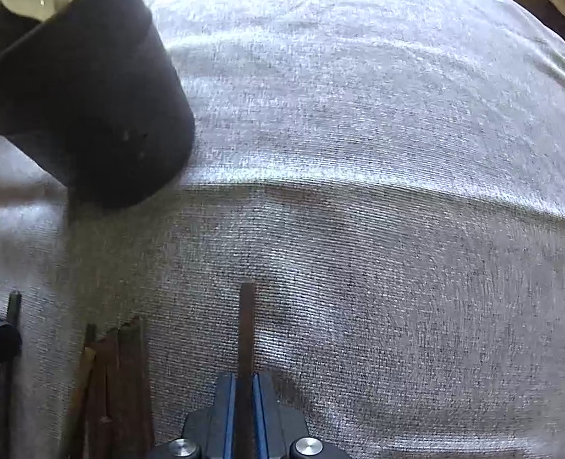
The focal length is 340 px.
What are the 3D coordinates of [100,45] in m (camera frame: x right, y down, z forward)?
(-0.051, -0.059, 0.081)

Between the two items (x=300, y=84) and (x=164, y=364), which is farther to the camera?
(x=300, y=84)

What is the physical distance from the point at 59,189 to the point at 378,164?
6.57 inches

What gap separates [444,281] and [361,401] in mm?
61

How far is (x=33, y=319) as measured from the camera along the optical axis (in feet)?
0.431

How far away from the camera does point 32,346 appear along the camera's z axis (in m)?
0.126

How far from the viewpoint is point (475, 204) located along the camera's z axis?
0.144 metres

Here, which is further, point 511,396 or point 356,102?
point 356,102

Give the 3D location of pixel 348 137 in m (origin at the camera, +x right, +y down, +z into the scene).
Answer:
(0.033, -0.046, 0.159)

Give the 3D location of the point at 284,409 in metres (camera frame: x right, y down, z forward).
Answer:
(0.002, 0.052, 0.088)

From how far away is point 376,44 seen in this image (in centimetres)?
18.7

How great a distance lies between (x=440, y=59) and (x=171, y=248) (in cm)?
20.0

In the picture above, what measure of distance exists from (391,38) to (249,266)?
6.94 inches

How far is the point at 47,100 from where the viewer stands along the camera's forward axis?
0.080 meters

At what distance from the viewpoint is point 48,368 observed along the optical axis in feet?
0.401

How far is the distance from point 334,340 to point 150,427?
84 millimetres

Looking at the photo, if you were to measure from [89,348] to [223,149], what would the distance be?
0.112 m

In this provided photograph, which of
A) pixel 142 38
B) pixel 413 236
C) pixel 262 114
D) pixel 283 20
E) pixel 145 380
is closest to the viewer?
pixel 142 38

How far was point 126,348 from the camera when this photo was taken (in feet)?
0.403

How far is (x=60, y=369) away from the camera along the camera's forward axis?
12.2 centimetres

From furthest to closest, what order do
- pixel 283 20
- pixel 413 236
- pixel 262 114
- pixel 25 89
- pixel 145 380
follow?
pixel 283 20
pixel 262 114
pixel 413 236
pixel 145 380
pixel 25 89

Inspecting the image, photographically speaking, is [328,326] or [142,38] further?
[328,326]

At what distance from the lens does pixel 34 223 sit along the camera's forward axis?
15.1cm
